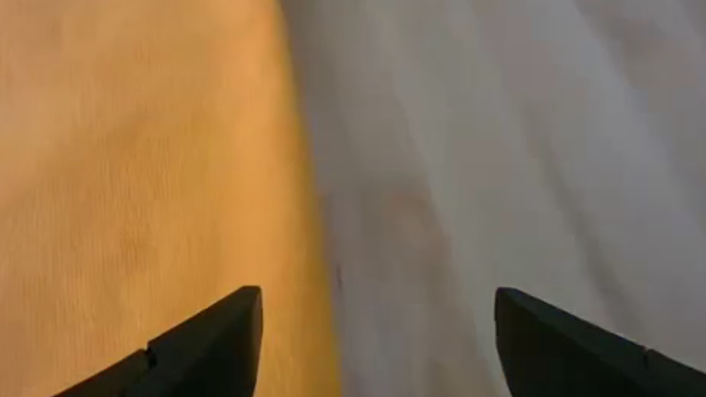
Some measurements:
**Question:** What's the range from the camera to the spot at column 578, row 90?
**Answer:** 0.197 meters

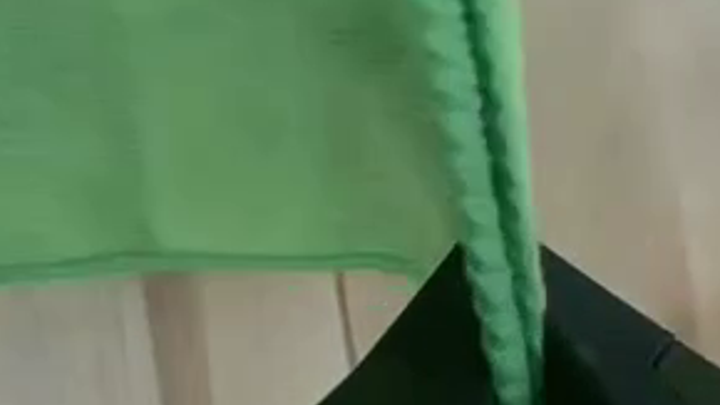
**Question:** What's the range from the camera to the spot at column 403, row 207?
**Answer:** 0.194 meters

